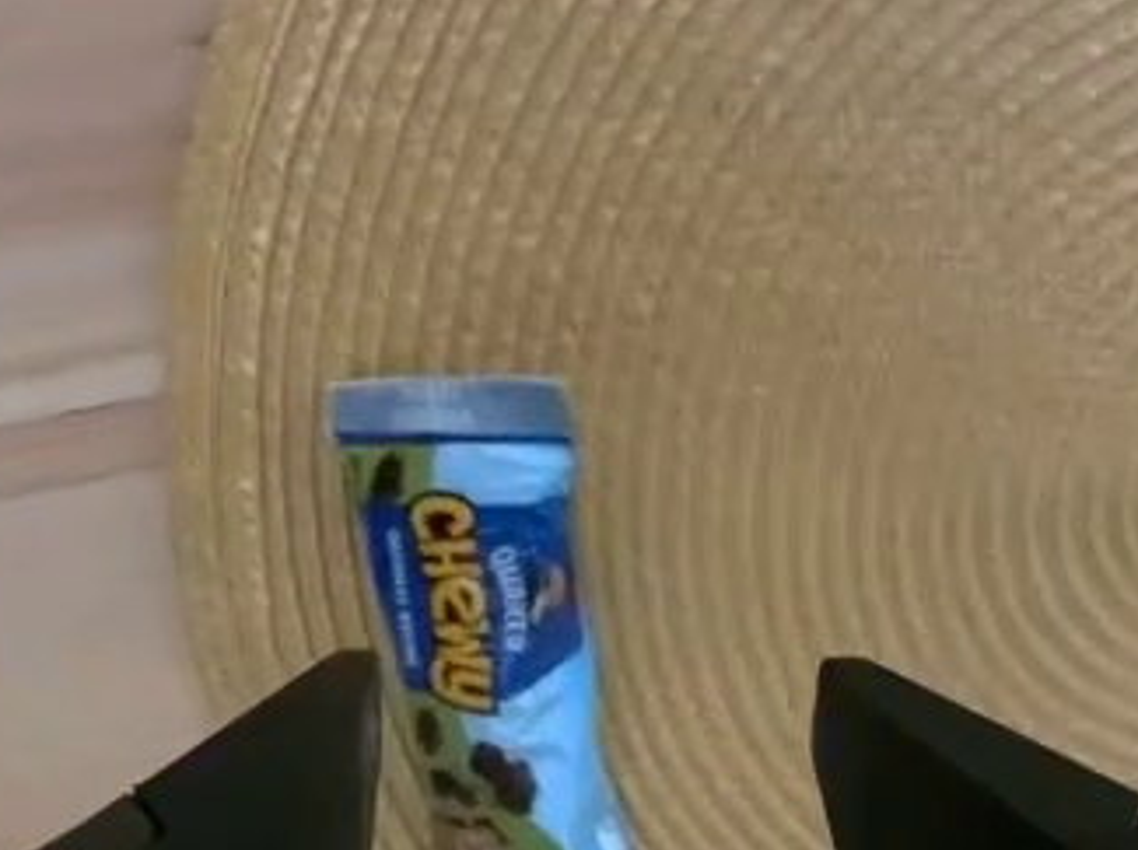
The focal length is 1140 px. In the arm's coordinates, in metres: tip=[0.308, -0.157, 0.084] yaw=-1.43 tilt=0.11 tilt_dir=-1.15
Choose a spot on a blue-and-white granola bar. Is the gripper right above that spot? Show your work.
Blue-and-white granola bar: pixel (502, 739)
Where the gripper would land: (536, 500)
Error right in the image ≈ -0.006 m
Error up in the image ≈ -0.042 m
Image right, in the arm's axes = (cos(yaw), sin(yaw)) = (cos(-1.43), sin(-1.43)) = (0.140, -0.990)
Image up, in the arm's axes = (-sin(yaw), cos(yaw)) = (0.990, 0.140)
Move = error right × image right + error up × image up = -0.006 × (0.140, -0.990) + (-0.042) × (0.990, 0.140) = (-0.042, 0.000) m
Goal = tip + move = (0.308, -0.157) + (-0.042, 0.000) = (0.266, -0.157) m
Distance to move = √((-0.042)² + 0.000²) = 0.042 m
Lined up (within 0.02 m)? 0.042 ≥ 0.02, so no
